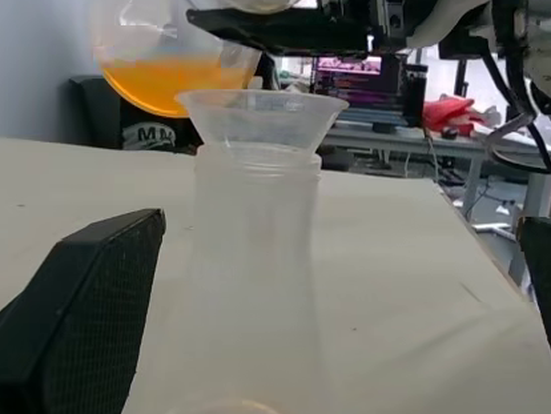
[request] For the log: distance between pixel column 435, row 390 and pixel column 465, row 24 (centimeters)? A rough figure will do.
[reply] 19 cm
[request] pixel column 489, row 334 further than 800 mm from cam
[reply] No
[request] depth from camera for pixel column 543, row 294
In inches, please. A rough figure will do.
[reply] Depth: 4 in.
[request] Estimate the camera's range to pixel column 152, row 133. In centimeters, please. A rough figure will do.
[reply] I'd estimate 100 cm.
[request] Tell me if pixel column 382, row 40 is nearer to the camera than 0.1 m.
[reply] No
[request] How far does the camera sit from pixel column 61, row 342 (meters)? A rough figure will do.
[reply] Pixel column 61, row 342 sits about 0.06 m away.
